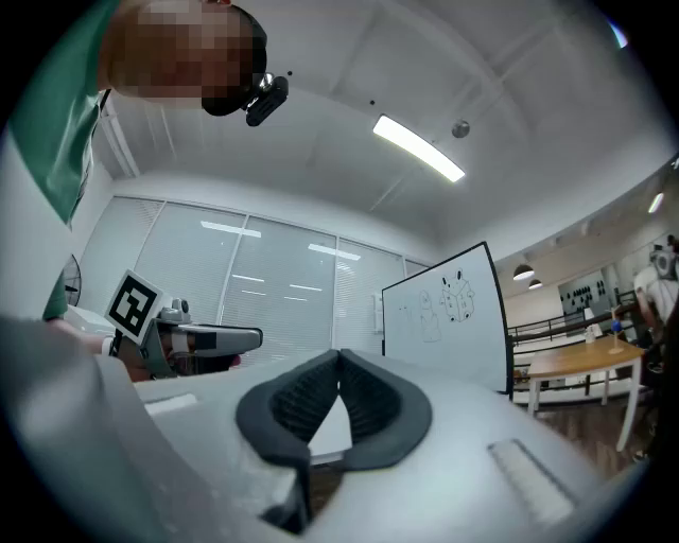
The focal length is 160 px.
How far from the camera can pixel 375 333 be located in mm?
1816

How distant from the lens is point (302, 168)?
225.1cm

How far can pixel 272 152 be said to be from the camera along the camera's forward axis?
201.7 centimetres

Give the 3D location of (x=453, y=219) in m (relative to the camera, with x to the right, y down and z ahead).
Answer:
(2.267, -1.039, 2.756)

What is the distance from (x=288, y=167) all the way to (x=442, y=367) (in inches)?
118.99

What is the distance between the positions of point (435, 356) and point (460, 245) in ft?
7.96

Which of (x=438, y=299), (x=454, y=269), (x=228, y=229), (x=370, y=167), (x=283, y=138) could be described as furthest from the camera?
(x=370, y=167)

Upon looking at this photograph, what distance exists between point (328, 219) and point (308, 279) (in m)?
0.91

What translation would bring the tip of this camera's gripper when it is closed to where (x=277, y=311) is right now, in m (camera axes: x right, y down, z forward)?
(-0.608, 0.342, 1.355)

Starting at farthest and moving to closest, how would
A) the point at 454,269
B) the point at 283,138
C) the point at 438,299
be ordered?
the point at 283,138, the point at 438,299, the point at 454,269

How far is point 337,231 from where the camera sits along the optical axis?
6.860 feet

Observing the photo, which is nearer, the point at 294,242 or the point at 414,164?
the point at 294,242

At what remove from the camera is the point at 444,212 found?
291.4cm

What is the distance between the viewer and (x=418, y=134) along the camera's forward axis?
1.18m

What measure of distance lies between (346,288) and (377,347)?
79.2cm

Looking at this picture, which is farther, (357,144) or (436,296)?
(357,144)

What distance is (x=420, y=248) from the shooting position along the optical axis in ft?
8.99

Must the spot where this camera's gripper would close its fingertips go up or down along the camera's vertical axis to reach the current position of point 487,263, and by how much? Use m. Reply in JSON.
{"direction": "up", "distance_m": 0.096}

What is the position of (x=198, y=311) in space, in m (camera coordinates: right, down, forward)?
(-1.303, 0.375, 1.159)

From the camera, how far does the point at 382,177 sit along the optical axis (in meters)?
2.39

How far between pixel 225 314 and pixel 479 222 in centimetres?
384.0

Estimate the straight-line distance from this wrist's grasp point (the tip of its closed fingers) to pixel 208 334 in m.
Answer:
0.14

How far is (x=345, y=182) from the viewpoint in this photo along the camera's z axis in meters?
2.48

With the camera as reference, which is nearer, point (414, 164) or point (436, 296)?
point (436, 296)

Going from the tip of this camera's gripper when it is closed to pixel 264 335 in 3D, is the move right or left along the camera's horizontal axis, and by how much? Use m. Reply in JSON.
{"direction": "left", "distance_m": 0.699}

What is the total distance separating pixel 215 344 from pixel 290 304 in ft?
4.81

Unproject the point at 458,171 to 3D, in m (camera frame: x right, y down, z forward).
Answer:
(1.393, -1.175, 1.457)
